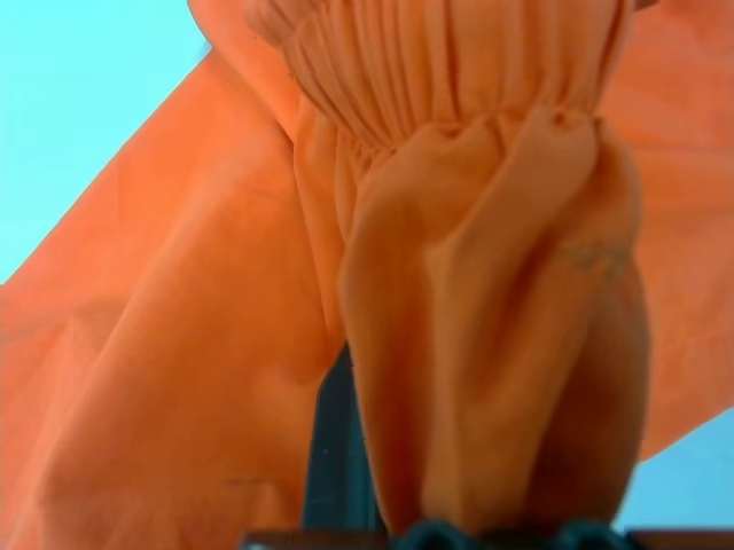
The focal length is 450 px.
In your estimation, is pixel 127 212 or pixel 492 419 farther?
pixel 127 212

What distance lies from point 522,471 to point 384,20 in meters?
0.071

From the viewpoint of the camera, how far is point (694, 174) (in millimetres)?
135

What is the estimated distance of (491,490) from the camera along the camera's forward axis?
0.066 metres

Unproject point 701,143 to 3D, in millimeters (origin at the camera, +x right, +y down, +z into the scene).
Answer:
(105, -40, 139)

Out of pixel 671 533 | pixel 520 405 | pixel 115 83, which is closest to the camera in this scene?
pixel 671 533

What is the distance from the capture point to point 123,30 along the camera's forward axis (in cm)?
21.1

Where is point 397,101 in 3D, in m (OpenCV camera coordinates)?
(0.005, -0.027, 0.071)

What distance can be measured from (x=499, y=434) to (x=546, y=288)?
0.082ft

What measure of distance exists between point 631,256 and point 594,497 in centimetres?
4.1

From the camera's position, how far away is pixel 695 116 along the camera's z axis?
0.466 feet

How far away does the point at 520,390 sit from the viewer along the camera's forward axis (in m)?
0.069

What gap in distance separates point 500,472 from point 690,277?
10.6 cm

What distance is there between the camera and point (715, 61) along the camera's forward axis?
0.145m

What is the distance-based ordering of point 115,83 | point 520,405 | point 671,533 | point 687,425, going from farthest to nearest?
point 115,83 > point 687,425 > point 520,405 > point 671,533

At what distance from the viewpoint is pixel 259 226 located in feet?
0.354

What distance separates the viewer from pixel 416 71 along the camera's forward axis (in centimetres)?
6.9

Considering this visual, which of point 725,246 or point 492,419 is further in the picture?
point 725,246

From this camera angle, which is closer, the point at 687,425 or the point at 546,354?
the point at 546,354

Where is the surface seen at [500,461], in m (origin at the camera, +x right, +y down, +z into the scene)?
(0.020, 0.028, 0.066)

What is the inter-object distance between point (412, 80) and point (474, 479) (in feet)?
0.200

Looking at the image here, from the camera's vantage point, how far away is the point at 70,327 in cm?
12.9

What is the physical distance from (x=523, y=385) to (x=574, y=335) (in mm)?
12
